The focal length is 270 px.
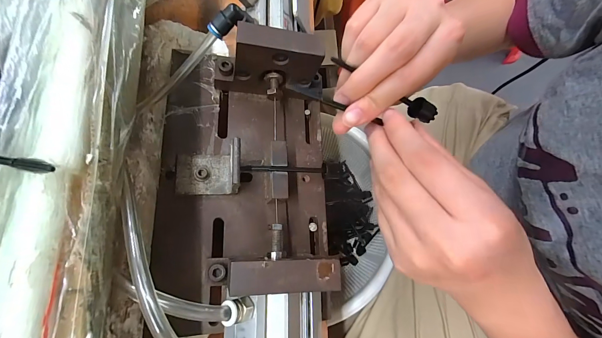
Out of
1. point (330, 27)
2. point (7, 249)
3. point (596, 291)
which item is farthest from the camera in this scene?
point (330, 27)

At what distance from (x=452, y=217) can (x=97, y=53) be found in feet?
0.685

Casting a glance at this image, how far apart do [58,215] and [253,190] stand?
0.458ft

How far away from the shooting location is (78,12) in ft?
0.512

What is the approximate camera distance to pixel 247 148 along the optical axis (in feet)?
0.842

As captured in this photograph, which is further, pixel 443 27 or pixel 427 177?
pixel 443 27

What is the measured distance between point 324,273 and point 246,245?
84 millimetres

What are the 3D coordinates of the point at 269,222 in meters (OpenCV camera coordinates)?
(-0.028, 0.048, 0.243)

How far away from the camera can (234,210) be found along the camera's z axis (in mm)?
239

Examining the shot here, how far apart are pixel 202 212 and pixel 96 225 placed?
0.313ft

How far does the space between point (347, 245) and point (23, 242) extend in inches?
19.12

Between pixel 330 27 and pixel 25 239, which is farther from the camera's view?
pixel 330 27

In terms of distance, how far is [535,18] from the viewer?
254 mm

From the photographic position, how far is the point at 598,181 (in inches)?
7.68

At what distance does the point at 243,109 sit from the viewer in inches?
10.47

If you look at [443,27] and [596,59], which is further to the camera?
[596,59]

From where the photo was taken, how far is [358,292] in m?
0.429

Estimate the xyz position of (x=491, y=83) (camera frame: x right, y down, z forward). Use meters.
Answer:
(0.354, -0.160, 0.508)

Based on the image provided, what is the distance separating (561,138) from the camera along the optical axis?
0.697 ft

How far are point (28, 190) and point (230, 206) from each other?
0.132 meters

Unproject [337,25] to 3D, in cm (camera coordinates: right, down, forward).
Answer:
(13.2, -51.8, 98.5)

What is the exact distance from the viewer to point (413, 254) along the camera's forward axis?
14.7 centimetres

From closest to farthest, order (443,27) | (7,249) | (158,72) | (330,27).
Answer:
(7,249), (443,27), (158,72), (330,27)
